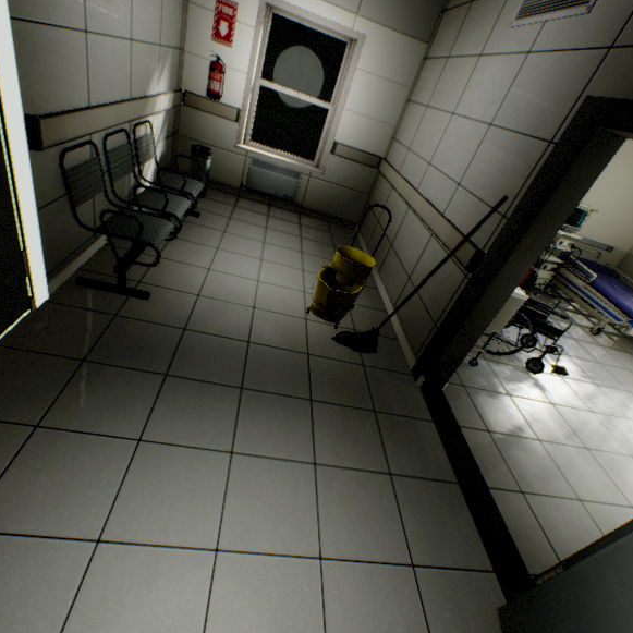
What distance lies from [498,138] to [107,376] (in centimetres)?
327

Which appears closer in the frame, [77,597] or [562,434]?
[77,597]

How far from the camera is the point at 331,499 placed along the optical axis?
6.38ft

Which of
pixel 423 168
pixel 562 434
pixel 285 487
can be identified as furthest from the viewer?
pixel 423 168

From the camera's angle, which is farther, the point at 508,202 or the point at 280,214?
the point at 280,214

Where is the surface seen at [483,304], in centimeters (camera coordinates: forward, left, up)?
(255, -120, 8)

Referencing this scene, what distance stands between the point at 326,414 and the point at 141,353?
1342mm

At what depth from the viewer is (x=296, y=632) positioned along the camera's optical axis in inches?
56.2

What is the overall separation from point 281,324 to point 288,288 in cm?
67

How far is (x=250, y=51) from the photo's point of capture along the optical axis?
4.52m

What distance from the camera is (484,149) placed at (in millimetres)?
2891

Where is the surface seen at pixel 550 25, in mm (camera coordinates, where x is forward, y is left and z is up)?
(2464, -1610, 2004)

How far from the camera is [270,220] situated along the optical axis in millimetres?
5116

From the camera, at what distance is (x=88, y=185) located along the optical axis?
2.62m

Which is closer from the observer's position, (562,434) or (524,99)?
(524,99)

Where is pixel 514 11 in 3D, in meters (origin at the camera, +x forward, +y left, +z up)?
(2.92, -1.61, 2.49)

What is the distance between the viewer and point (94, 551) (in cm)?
143

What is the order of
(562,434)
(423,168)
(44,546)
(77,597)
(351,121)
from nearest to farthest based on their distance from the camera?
(77,597)
(44,546)
(562,434)
(423,168)
(351,121)

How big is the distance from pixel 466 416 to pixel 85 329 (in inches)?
117

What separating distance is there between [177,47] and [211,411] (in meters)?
4.43

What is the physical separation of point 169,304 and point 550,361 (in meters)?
4.28

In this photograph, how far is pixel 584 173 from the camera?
2.06 metres

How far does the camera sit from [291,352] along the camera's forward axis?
2.86m
